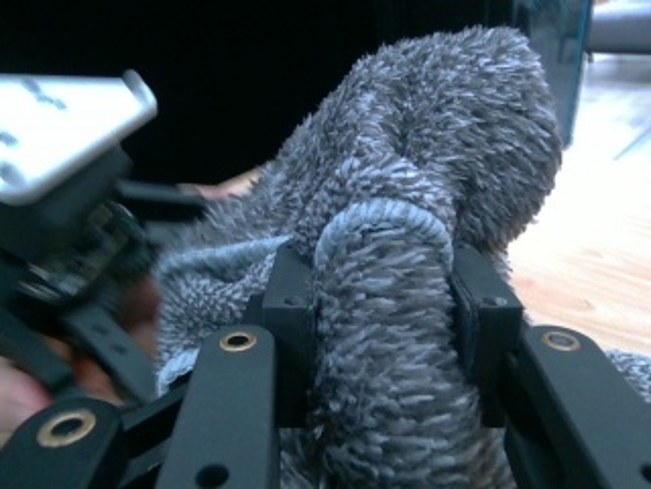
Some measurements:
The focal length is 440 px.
### The spot at pixel (578,78): how much farther than the spot at pixel (371,363)? (Unit: cm) No need to be exact.
164

### Let me check the distance from the cloth at (436,143) to the spot at pixel (100,51). (Unit: cm) No need to be exact.
91

### Give me the depth of the spot at pixel (348,221). (Unit: cm) No need to be exact.
8

